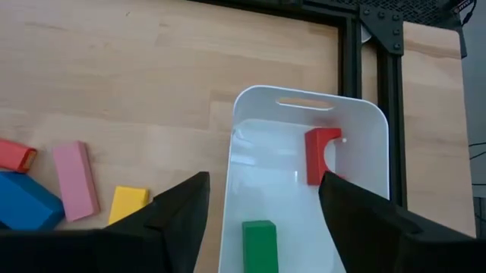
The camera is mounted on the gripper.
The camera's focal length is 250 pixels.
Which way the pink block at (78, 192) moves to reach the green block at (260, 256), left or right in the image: right.
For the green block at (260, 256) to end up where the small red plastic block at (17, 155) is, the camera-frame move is 9.0 in left, 3.7 in up and 0.0 in forward.
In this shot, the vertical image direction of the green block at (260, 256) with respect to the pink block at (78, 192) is down.
